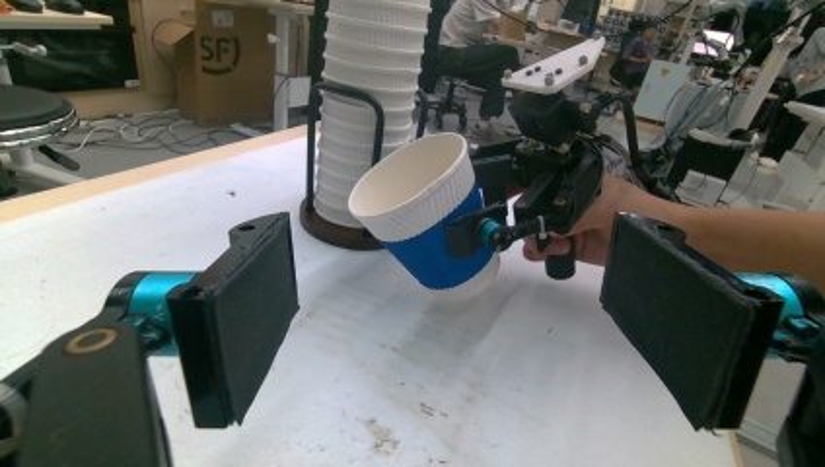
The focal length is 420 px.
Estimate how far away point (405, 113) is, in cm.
33.8
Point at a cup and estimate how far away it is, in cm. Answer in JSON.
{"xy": [430, 160], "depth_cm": 28.0}
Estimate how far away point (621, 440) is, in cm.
23.4
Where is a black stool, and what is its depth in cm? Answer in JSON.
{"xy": [37, 117], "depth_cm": 82.4}
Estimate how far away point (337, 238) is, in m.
0.359
